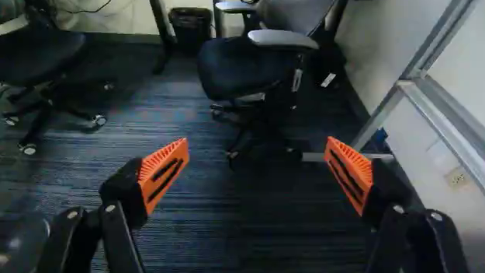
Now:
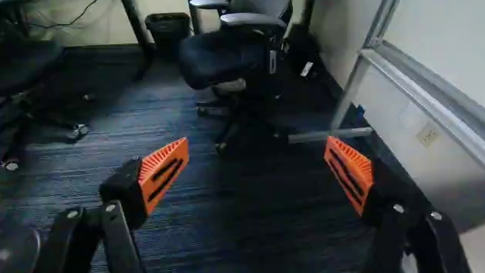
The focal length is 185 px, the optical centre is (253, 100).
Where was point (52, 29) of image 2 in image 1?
[78, 14]
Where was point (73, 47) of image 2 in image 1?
[97, 33]
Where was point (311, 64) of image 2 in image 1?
[334, 75]
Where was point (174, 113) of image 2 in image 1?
[189, 112]
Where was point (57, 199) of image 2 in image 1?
[69, 189]
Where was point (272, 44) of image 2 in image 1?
[299, 63]
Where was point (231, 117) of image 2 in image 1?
[245, 125]
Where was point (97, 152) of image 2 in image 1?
[111, 145]
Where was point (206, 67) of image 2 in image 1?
[226, 77]
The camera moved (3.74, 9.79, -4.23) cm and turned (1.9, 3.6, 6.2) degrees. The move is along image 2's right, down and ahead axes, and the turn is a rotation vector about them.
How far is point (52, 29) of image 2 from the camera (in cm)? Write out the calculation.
Same point in image 1: (78, 14)
Lens distortion: too large to triangulate
Depth by eye ≈ 175.1 cm
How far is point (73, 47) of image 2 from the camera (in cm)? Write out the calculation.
Same point in image 1: (97, 33)
Lens distortion: small
Without the rotation = (97, 33) rotated by (-1.9, -3.6, -6.2) degrees = (71, 55)
Disparity in y = 55 - 47 = 8 px, too small to triangulate
Depth by eye ≈ 190.2 cm
